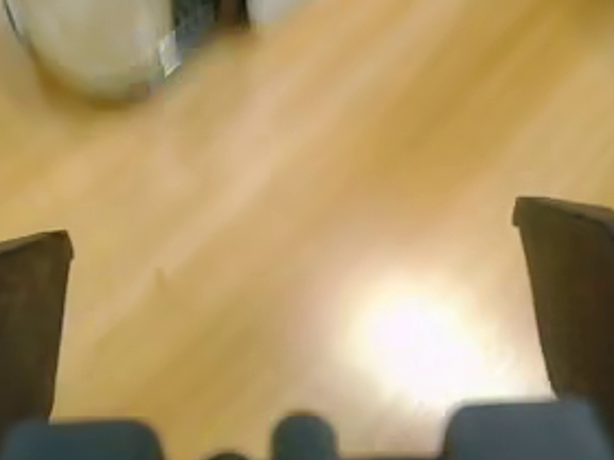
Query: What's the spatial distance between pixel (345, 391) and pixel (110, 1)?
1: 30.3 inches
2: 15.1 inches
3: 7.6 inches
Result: 3
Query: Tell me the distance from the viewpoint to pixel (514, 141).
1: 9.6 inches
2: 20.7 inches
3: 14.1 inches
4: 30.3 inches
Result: 3
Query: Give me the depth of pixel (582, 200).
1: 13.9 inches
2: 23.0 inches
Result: 1
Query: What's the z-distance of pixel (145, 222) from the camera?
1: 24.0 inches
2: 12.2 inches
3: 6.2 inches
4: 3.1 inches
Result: 2
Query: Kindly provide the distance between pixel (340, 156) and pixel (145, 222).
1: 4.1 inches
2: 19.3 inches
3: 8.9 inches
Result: 1
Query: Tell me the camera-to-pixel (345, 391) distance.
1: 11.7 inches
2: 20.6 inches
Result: 1
